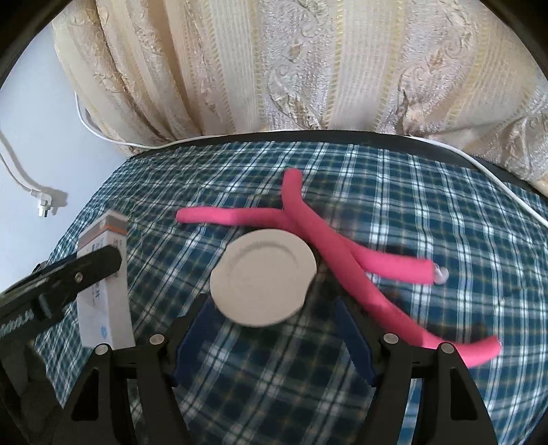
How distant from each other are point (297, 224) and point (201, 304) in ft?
0.259

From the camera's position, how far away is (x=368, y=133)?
9.38 inches

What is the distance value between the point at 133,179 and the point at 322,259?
1.250 ft

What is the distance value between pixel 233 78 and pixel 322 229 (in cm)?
25.8

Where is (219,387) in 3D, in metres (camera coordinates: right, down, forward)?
(-0.034, 0.090, 0.103)

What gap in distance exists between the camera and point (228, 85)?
0.242 meters

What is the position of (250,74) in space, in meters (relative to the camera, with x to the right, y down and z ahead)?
(-0.033, -0.223, 0.216)

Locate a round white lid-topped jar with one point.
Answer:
(263,276)

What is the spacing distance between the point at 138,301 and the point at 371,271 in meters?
0.189

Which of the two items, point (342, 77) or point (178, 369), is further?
point (342, 77)

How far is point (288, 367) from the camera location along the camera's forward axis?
0.105 metres

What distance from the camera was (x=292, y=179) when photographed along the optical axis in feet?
0.526

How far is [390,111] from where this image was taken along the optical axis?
195 mm

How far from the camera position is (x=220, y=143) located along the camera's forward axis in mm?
314

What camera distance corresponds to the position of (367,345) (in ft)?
0.225

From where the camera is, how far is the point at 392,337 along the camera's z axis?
0.227 feet

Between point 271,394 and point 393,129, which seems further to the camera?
point 393,129

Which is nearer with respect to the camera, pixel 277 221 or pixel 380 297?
pixel 380 297
